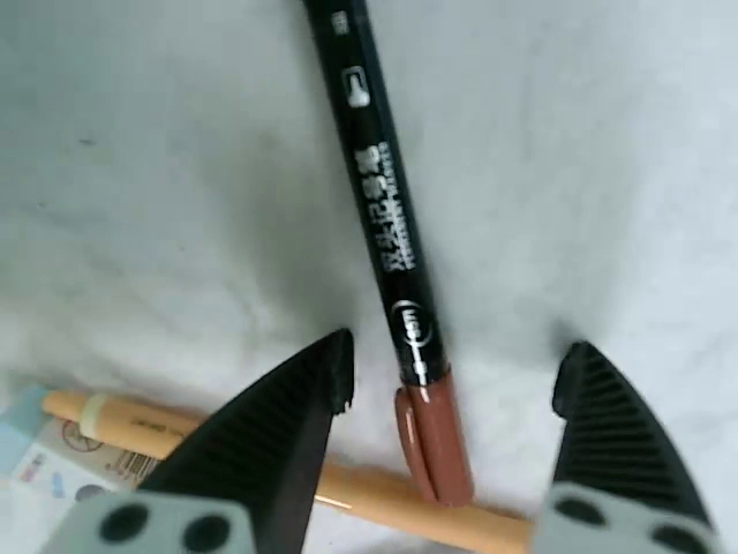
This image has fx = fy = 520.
Measured from the camera, the black pen seen at (393, 254) is 127 mm away.
Measured from the camera, the orange pencil seen at (346, 492) is 164 mm away.
Measured from the camera, pixel (123, 236) is 143 mm away.
